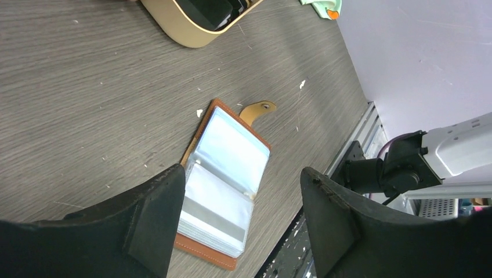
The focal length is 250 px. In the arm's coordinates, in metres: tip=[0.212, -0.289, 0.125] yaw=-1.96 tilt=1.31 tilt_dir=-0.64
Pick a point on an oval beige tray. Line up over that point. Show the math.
Oval beige tray: at (185, 32)
Going straight down, the gripper lands at: (158, 189)
Error right in the picture ≈ -0.008 m, after correcting for the viewing angle (in raw pixels, the point is right of the landing spot)
Error up in the picture ≈ 0.147 m
Picture right, in the arm's axes = (cos(yaw), sin(yaw)) = (cos(-1.96), sin(-1.96)) = (-0.379, -0.925)
Picture up, in the arm's axes = (-sin(yaw), cos(yaw)) = (0.925, -0.379)
Move = error right × picture right + error up × picture up = -0.008 × (-0.379, -0.925) + 0.147 × (0.925, -0.379) = (0.139, -0.048) m
New position = tip + move = (0.212, -0.289) + (0.139, -0.048) = (0.351, -0.337) m
Length of the move = √(0.139² + (-0.048)²) = 0.147 m
Already lined up (within 0.02 m)? 0.147 ≥ 0.02, so no
